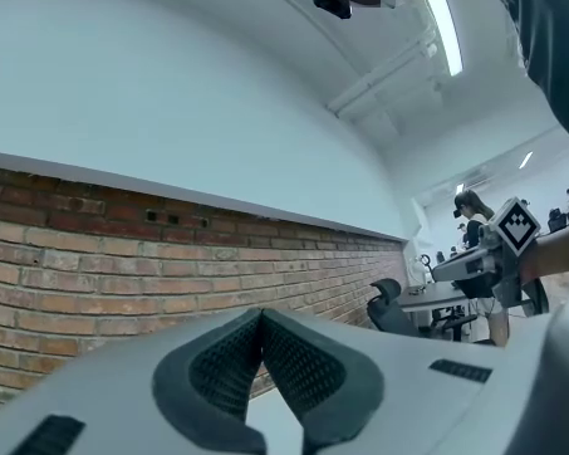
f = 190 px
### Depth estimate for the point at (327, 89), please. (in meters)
~1.921 meters.

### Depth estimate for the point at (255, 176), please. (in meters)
~0.746 meters.

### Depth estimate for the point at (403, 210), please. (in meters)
~2.687 meters.

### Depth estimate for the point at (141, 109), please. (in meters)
~0.453 meters.

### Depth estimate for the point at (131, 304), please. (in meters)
~0.430 meters.

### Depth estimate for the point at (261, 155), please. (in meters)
~0.814 meters.

